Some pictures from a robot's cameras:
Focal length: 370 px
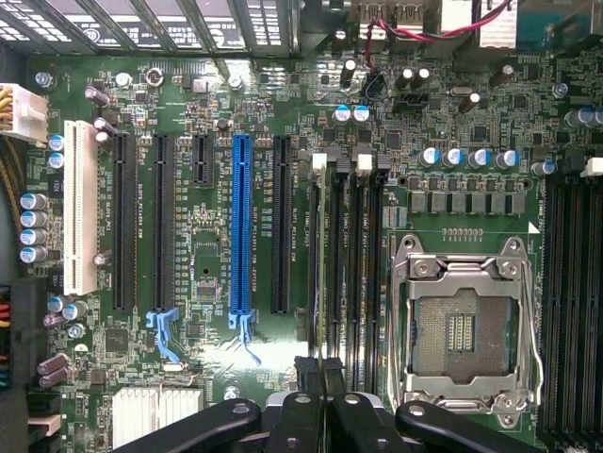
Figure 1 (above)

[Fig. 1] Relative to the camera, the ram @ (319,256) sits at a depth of nineteen centimetres.
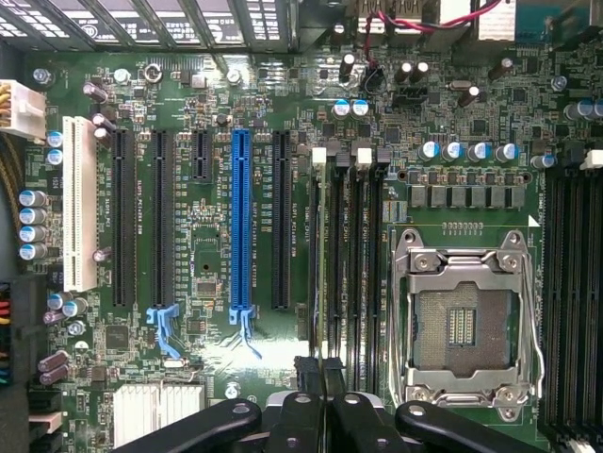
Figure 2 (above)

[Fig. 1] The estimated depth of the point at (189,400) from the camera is nineteen centimetres.
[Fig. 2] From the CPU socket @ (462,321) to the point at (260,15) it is eighteen centimetres.
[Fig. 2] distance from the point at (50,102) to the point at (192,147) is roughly eight centimetres
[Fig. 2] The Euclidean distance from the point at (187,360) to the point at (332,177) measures twelve centimetres.
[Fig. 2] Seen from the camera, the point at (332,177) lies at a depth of nineteen centimetres.
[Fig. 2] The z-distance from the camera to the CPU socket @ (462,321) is nineteen centimetres.
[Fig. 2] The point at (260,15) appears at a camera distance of sixteen centimetres.
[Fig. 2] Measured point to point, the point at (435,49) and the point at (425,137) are five centimetres apart.
